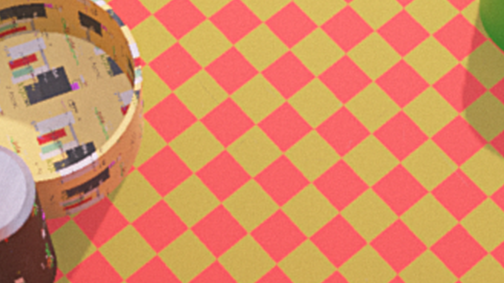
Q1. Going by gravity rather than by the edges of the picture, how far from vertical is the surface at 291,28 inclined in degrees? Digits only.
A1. 90

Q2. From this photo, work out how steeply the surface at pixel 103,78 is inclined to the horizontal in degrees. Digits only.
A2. 0

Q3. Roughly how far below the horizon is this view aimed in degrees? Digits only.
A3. 67

